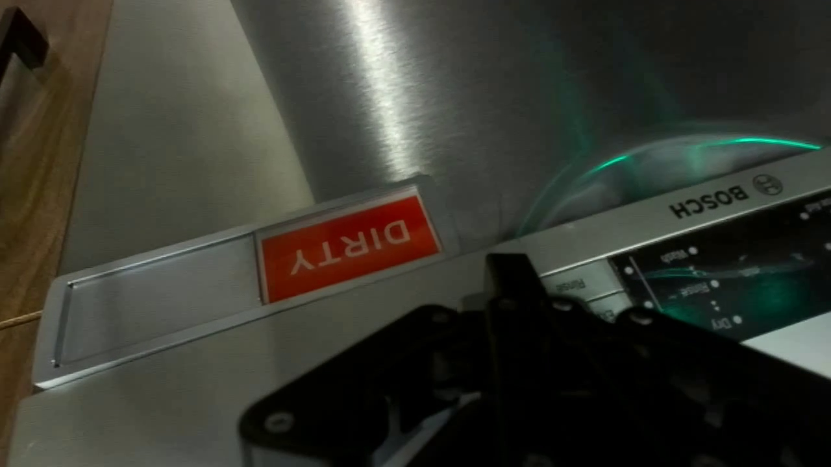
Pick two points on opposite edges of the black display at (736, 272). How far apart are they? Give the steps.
Real span ≈ 4.5 cm
Opposite edges: (721, 225), (756, 335)
Span in the image = √((756 - 721)² + (335 - 225)²) = 115 px
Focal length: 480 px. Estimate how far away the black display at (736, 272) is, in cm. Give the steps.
Depth = focal length × real span / span in the image = 480 × 4.5 / 115 = 18.8 cm
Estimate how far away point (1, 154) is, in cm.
31.1
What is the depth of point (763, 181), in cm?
20.5
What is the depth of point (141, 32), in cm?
34.8
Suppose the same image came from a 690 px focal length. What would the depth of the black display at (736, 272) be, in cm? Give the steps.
Depth = focal length × real span / span in the image = 690 × 4.5 / 115 = 27.0 cm
